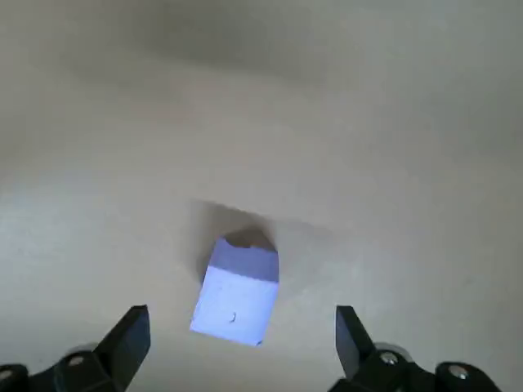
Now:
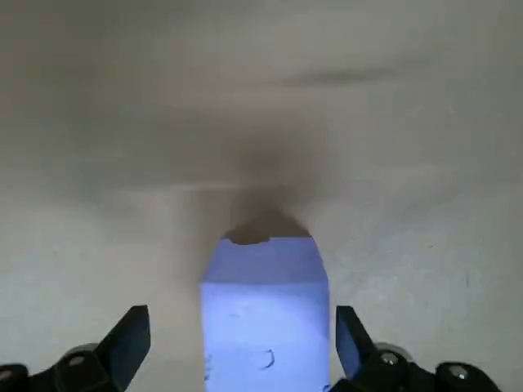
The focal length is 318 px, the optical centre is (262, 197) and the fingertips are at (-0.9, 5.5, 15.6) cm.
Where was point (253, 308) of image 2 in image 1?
[232, 290]
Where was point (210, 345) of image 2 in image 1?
[201, 301]
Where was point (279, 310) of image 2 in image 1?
[245, 295]
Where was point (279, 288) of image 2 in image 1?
[250, 279]
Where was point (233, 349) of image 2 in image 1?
[214, 306]
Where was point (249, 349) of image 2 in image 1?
[223, 309]
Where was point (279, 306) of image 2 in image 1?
[247, 290]
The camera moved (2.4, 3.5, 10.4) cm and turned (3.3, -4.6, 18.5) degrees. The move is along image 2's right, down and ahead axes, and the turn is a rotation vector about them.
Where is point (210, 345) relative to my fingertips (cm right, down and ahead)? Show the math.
Same point in image 1: (201, 301)
Lens distortion: small
With the camera's turn undone = (201, 301) rotated by (-3.3, 4.6, -18.5) degrees = (265, 331)
Parallax in x = 265 - 210 = 55 px
Pixels from centre = 265 - 262 = 3 px
Depth = (focal length * move right - pixels from centre * move ahead) / parallax = (318 * 2.4 - 3 * 10.4) / 55 = (763.2 - 31.2) / 55 = 732 / 55 = 13.3 cm
Right of the camera = (x - centre x) * depth / focal length = (210 - 262) * 13.3 / 318 = -2.2 cm
Down from the camera = (y - centre y) * depth / focal length = (345 - 197) * 13.3 / 318 = 6.2 cm
Offset = (right, down, depth) - fingertips = (-2.2, 6.2, 13.3) - (-0.9, 5.5, 15.6) = (-1.3, 0.7, -2.3) cm
Between the fingers? yes
